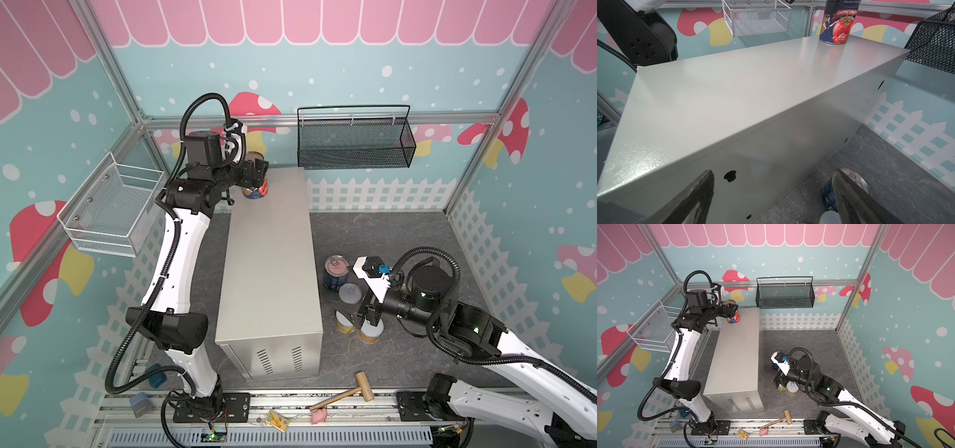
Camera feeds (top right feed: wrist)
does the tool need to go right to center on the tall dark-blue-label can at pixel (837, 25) Yes
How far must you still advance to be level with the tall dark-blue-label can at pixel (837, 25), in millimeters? About 287 mm along the axis.
